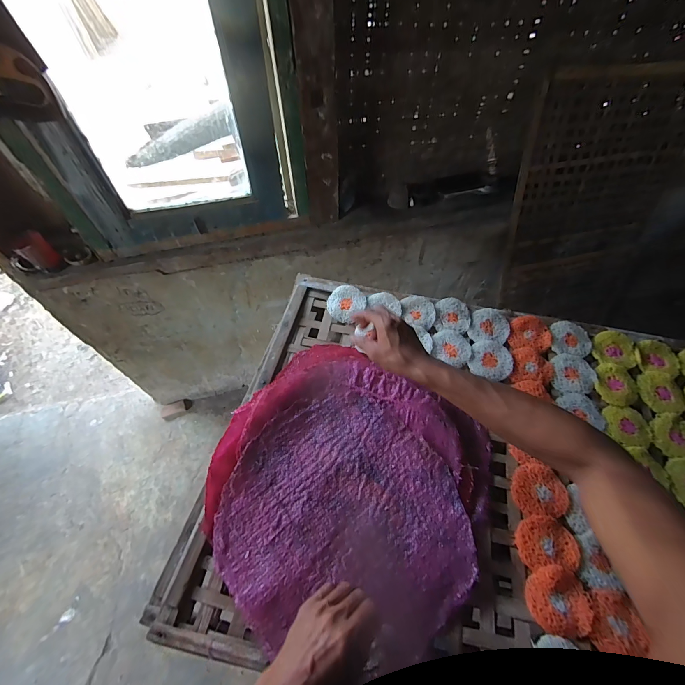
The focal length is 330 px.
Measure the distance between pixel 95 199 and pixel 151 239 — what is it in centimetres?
14.0

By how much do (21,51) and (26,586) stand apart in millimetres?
1616

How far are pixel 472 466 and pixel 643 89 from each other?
1.196 meters

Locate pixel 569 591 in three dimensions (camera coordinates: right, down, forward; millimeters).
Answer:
(297, 326, 429)

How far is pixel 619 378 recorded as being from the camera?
1.867 ft

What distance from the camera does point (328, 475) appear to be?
19.80 inches

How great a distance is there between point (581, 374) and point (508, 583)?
1.172 ft

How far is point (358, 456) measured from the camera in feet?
1.705

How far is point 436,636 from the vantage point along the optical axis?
408mm

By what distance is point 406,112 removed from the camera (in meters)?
0.866

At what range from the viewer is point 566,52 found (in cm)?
81.8

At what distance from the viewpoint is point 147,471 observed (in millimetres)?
1353

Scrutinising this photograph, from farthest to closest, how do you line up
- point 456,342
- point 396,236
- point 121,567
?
point 121,567
point 396,236
point 456,342

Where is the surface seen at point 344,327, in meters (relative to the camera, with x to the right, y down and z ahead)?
(0.004, -0.031, 0.656)

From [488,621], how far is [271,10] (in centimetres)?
102.8

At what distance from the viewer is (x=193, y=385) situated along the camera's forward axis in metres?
1.422

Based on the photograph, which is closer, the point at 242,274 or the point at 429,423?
the point at 429,423

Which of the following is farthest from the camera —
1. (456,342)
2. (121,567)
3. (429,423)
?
(121,567)

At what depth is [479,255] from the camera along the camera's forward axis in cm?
119.2

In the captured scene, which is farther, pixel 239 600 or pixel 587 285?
pixel 587 285

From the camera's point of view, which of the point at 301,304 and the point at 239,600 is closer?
the point at 239,600

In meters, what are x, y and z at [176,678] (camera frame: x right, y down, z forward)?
(-0.553, 1.121, 1.092)

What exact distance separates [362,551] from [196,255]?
838mm
